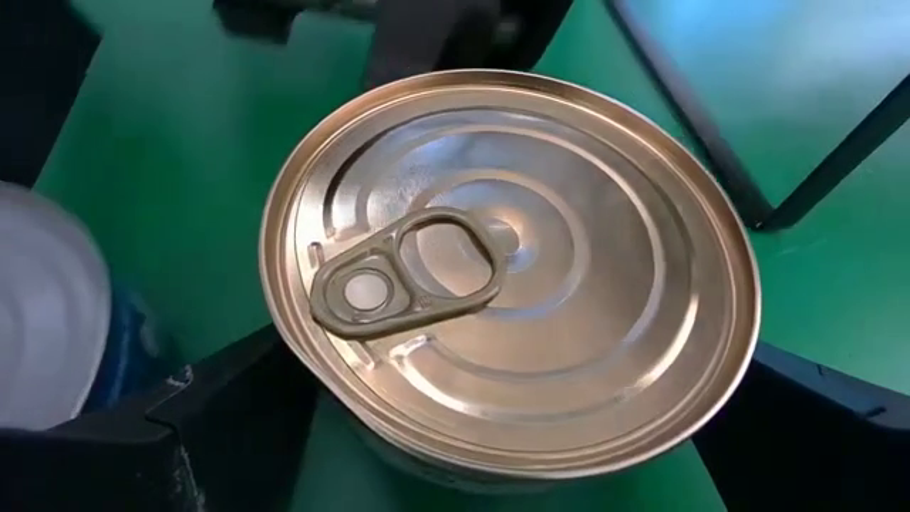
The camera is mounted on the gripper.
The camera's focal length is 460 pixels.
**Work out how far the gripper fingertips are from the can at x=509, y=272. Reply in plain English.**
Around 3 cm, I'd say.

